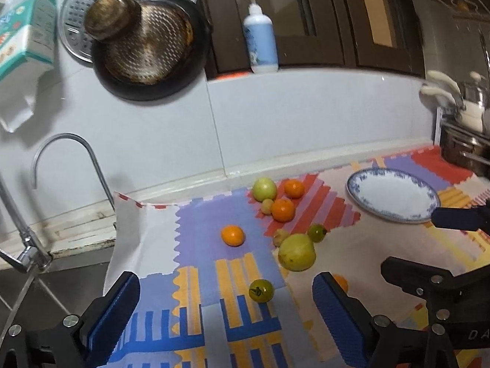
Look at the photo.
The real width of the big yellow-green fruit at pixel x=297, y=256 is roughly 1.9 inches.
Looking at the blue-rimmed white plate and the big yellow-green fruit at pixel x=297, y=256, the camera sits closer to the big yellow-green fruit.
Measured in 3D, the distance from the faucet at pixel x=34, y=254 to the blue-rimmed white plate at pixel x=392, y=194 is 31.4 inches.
